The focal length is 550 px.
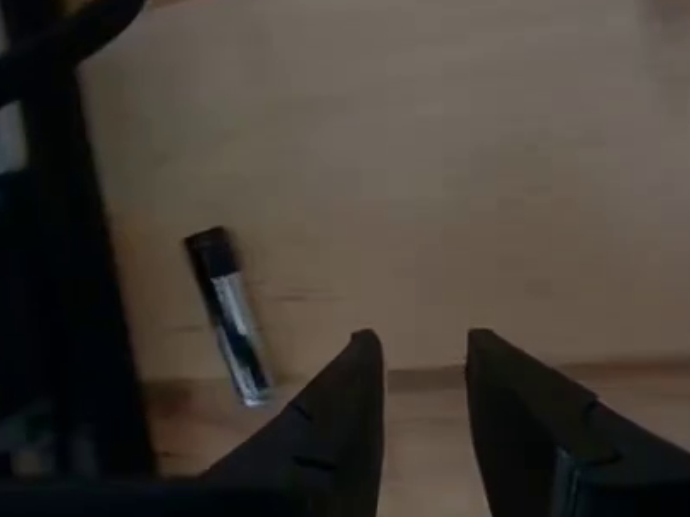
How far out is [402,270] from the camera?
12.6 centimetres

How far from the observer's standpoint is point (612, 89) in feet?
0.35

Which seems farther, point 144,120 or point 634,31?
point 144,120

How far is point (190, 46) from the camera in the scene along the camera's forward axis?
0.13m

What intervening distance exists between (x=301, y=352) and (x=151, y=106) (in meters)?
0.07

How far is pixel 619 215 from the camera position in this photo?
11.0cm

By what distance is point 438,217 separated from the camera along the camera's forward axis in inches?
4.77

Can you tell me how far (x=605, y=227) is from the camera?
0.364 feet

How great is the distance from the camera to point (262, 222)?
0.13 meters

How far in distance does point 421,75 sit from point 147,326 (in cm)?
9.5

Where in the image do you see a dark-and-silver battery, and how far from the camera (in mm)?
(229, 342), 142 mm

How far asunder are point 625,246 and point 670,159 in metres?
0.02

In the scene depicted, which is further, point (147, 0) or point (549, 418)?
point (147, 0)

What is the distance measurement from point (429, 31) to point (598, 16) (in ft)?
0.11

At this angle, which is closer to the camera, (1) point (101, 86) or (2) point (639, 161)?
(2) point (639, 161)

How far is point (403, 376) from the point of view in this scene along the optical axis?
130mm

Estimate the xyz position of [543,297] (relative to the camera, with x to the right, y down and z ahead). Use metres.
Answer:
(0.043, 0.008, 0.117)

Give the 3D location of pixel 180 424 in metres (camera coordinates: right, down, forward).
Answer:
(-0.045, 0.045, 0.152)
